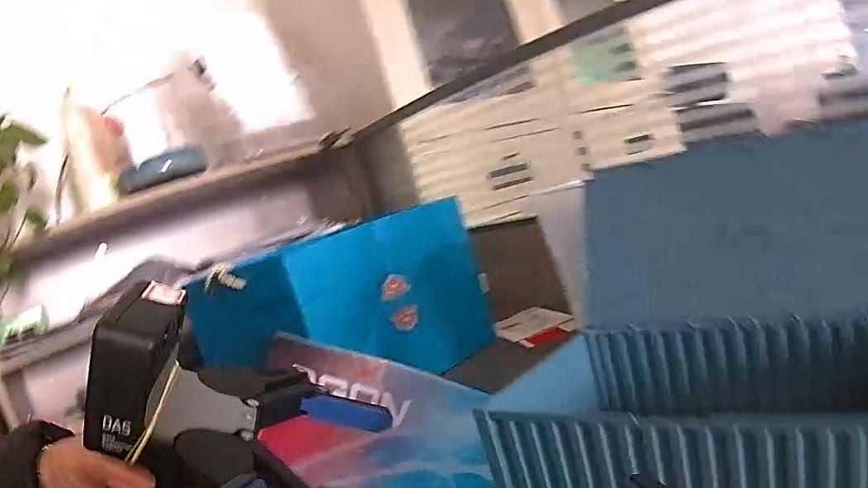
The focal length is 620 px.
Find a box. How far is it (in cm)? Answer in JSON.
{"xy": [391, 288], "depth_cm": 67.1}
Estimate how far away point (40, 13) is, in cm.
94.5
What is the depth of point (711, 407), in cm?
31.9
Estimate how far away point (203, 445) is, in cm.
29.2
